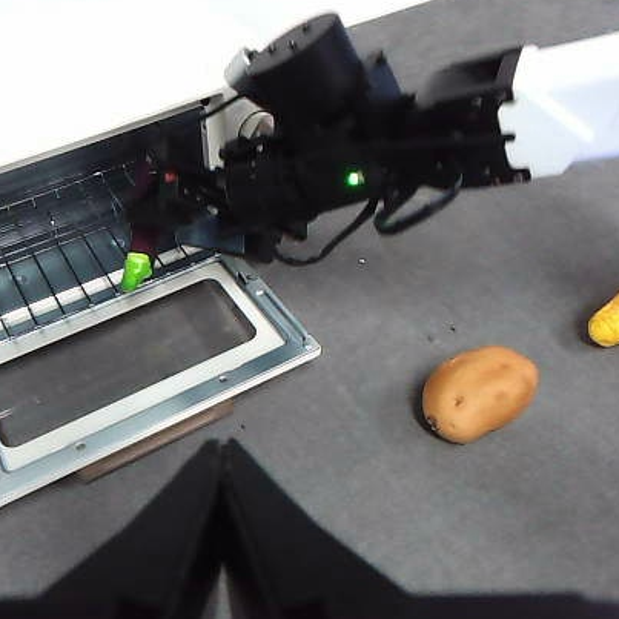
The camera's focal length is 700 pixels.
> How much does the wrist need to advance for the fingertips to be even with the potato at (476, 390)? (in centimeters) Number only.
36.5
> depth from camera for the green cap at (139, 263)
(in centimeters) Number only.
56.1
> Do we move right or left to line up with the green cap at (139, 263)?
left
